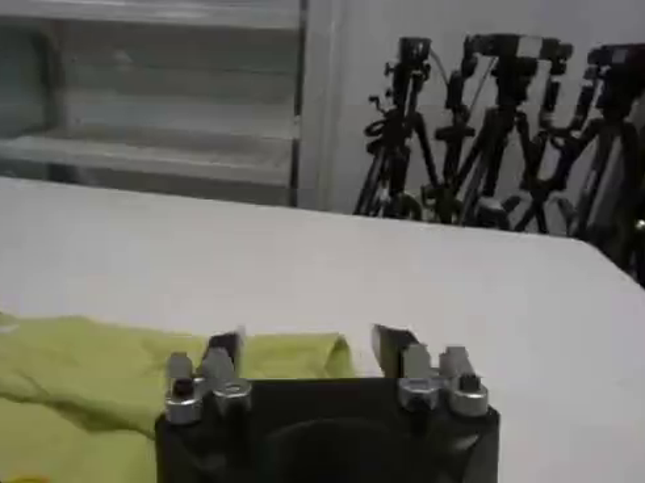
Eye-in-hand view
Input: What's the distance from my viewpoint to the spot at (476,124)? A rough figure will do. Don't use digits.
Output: one hundred forty-six centimetres
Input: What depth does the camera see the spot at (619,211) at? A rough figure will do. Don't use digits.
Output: one hundred ten centimetres
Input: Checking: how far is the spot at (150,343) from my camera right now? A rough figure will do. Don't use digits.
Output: thirty-three centimetres
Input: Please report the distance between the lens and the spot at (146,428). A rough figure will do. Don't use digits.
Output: twenty-six centimetres
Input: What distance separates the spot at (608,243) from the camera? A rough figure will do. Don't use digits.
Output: one hundred twelve centimetres
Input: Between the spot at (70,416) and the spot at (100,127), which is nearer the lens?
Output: the spot at (70,416)
